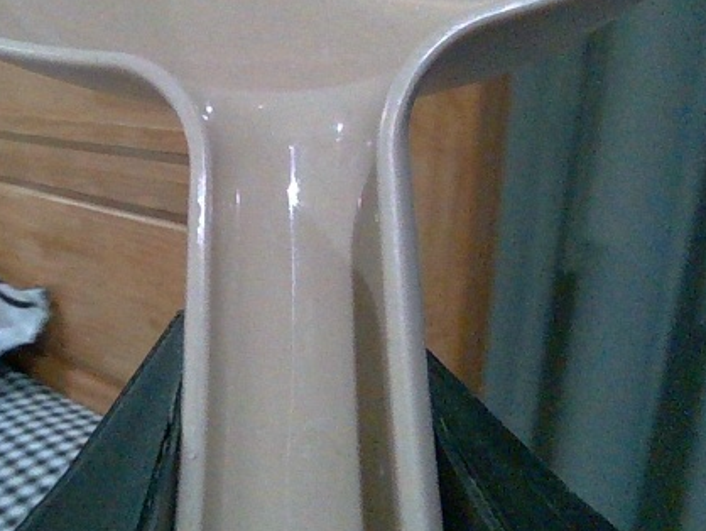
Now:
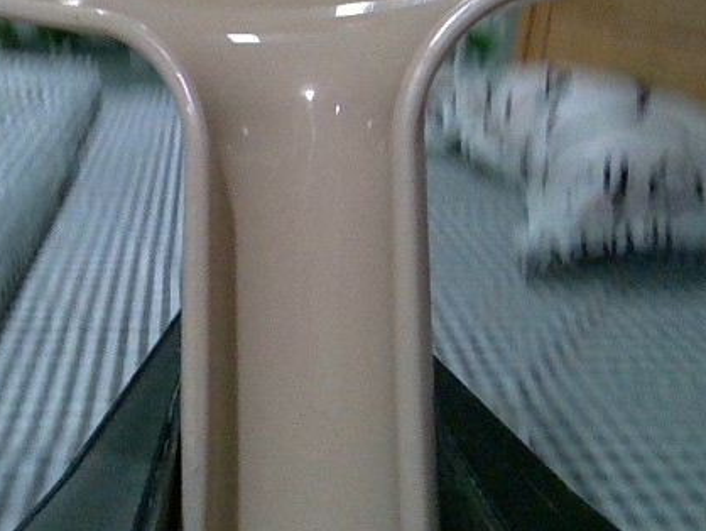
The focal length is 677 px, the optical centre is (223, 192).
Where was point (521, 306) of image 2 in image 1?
hidden
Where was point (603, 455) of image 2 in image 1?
out of view
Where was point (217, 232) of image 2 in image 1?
moved
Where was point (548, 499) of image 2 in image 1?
on the gripper
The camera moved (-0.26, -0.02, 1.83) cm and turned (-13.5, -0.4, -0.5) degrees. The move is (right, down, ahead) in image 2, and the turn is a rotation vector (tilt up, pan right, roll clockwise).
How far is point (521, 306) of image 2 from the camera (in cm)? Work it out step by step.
Match in image 1: hidden, so can't triangulate
Estimated depth ~ 73.3 cm
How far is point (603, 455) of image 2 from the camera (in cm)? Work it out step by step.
Match in image 1: out of view, so can't triangulate
Estimated depth ~ 52.9 cm
